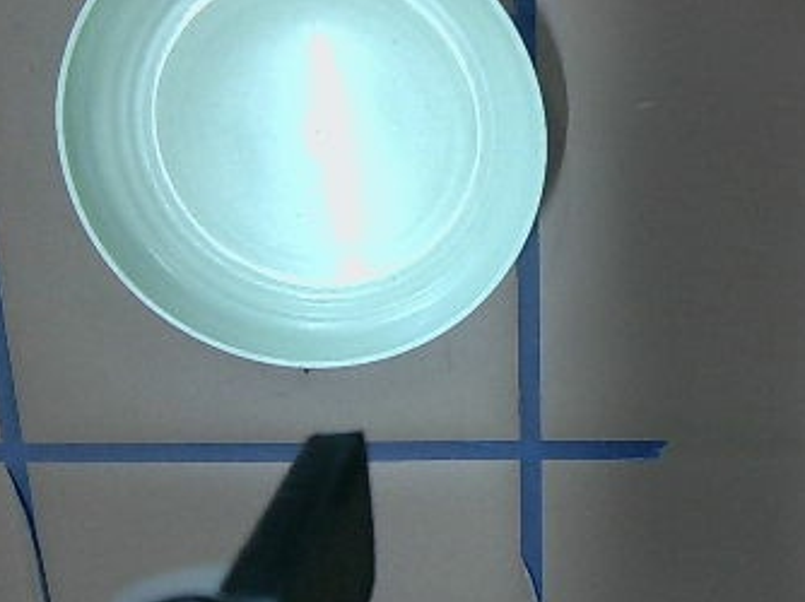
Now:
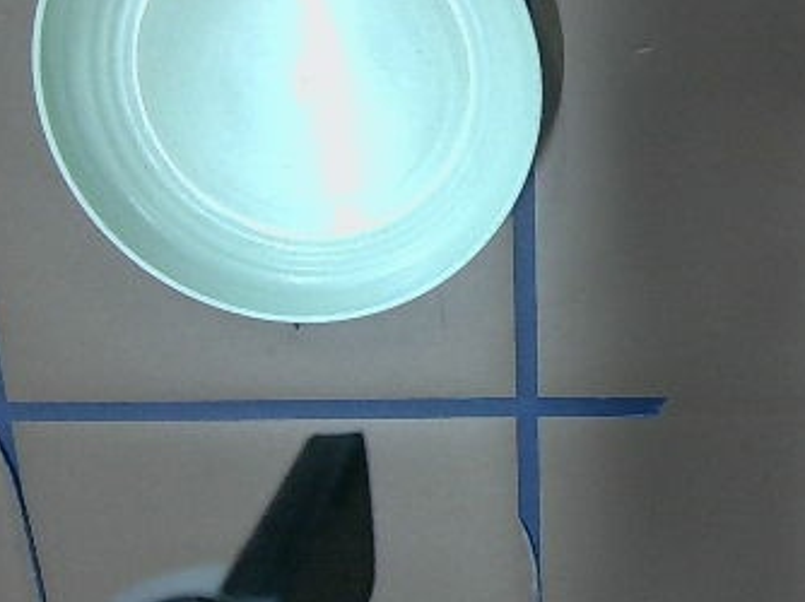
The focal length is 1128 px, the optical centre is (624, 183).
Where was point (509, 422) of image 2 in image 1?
[513, 465]
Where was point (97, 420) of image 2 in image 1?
[111, 461]
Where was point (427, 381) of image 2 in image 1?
[433, 424]
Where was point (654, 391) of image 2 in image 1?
[655, 434]
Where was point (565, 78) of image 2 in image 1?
[569, 132]
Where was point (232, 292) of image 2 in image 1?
[245, 338]
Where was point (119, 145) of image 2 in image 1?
[137, 196]
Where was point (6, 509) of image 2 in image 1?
[20, 549]
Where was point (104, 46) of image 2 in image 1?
[125, 101]
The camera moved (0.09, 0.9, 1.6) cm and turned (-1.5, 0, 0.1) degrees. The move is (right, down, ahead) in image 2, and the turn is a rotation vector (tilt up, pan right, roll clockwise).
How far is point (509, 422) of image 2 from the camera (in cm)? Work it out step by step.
Match in image 1: (513, 465)
Lens distortion: small
With the camera's turn undone = (513, 465) rotated by (1.5, 0, -0.1) degrees = (514, 434)
Parallax in y = 434 - 422 = 12 px
Pixels from centre = 434 - 183 = 251 px
Depth = (focal length × move down - pixels from centre × move ahead) / parallax = (1128 × 0.9 - 251 × 1.6) / 12 = (1015.2 - 401.6) / 12 = 613.6 / 12 = 51.1 cm
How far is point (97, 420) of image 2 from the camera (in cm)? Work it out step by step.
Match in image 1: (111, 461)
Lens distortion: small
With the camera's turn undone = (111, 461) rotated by (1.5, 0, -0.1) degrees = (115, 431)
Parallax in x = 115 - 97 = 18 px
Pixels from centre = 115 - 624 = -509 px
Depth = (focal length × move right - pixels from centre × move ahead) / parallax = (1128 × 0.09 - (-509) × 1.6) / 18 = (101.52 - (-814.4)) / 18 = 915.92 / 18 = 50.9 cm
